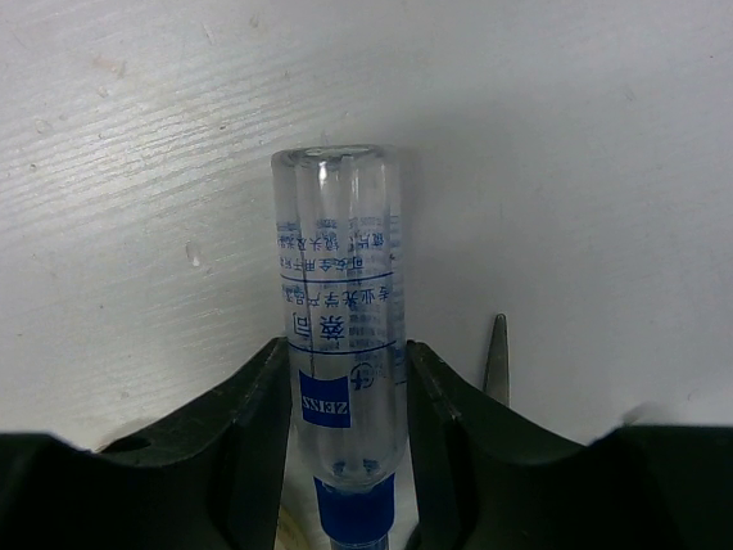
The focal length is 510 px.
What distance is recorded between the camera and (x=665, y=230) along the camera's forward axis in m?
0.159

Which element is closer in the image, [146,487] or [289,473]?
[146,487]

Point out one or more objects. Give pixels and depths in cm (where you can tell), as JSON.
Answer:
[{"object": "clear spray bottle", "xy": [340, 271]}, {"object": "desk", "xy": [96, 168], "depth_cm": 13.3}]

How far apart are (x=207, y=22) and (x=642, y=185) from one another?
0.436ft

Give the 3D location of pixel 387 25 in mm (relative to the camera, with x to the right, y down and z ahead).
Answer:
(5, -67, 136)

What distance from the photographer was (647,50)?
0.147 meters

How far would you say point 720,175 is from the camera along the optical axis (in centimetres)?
15.7

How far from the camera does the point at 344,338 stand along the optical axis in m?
0.125

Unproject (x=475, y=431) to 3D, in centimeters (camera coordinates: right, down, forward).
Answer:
(1.7, 2.5, 8.0)

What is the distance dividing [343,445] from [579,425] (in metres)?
0.087

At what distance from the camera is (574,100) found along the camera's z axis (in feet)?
0.482

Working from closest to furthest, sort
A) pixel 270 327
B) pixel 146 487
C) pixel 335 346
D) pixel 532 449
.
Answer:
pixel 146 487 → pixel 532 449 → pixel 335 346 → pixel 270 327

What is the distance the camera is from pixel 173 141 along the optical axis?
0.134m

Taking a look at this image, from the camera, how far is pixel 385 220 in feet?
0.412

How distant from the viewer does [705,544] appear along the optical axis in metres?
0.029

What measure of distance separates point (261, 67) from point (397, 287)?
6.9 cm

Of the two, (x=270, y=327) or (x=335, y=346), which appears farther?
(x=270, y=327)

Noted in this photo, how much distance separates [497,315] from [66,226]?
127 millimetres
